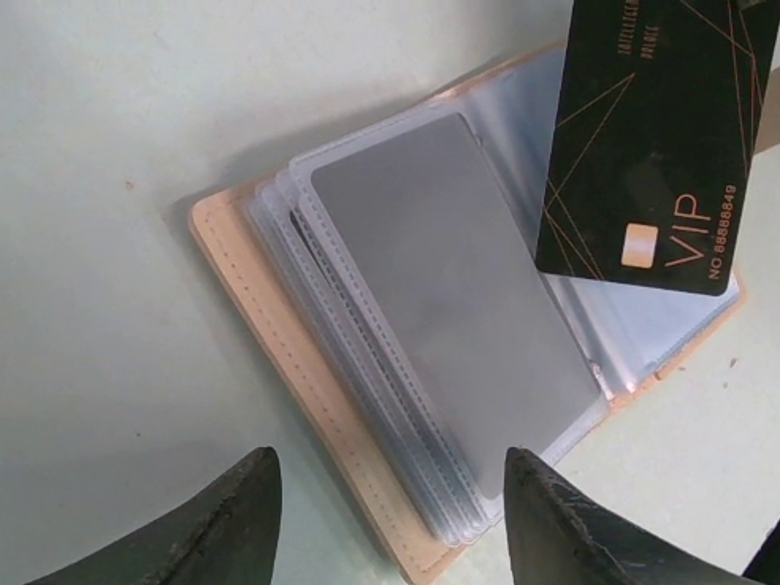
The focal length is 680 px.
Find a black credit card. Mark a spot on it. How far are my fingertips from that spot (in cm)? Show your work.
Where the fingertips would meet: at (391, 464), depth: about 14.9 cm
Black credit card: at (668, 56), depth: about 17.0 cm
Forward = object depth - fingertip depth = 17.0 - 14.9 = 2.1 cm
Right of the fingertips: about 6.9 cm
Down from the fingertips: about -10.0 cm
Distance = sqrt(forward^2 + right^2 + down^2) = sqrt(2.1^2 + 6.9^2 + (-10.0)^2) = 12.3 cm
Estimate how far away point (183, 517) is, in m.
0.10
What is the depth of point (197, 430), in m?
0.15
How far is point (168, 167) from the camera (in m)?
0.15
